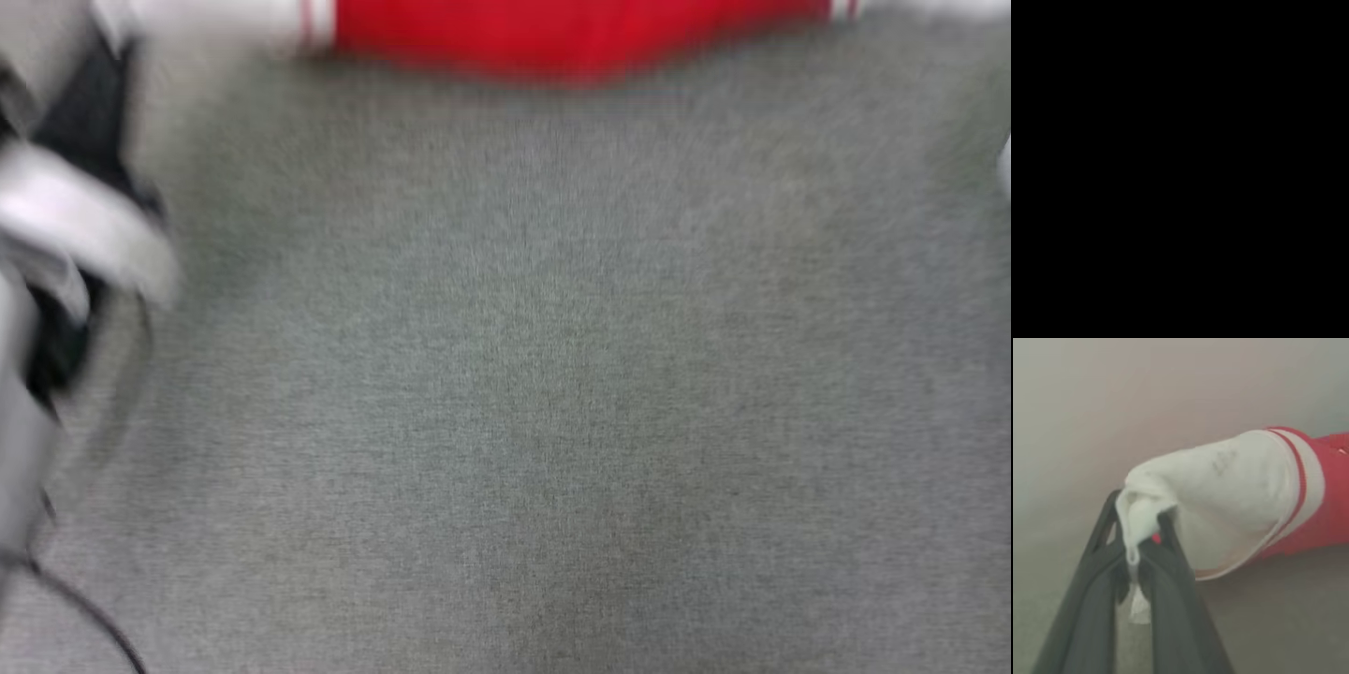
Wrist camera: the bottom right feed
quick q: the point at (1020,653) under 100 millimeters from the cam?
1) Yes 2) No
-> 2
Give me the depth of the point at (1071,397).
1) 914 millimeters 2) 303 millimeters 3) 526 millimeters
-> 2
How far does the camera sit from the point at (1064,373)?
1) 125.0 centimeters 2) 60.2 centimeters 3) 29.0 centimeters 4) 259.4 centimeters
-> 3
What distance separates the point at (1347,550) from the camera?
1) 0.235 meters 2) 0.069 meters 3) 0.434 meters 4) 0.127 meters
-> 1
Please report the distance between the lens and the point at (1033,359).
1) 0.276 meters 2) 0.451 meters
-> 1
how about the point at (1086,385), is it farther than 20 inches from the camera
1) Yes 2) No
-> 2
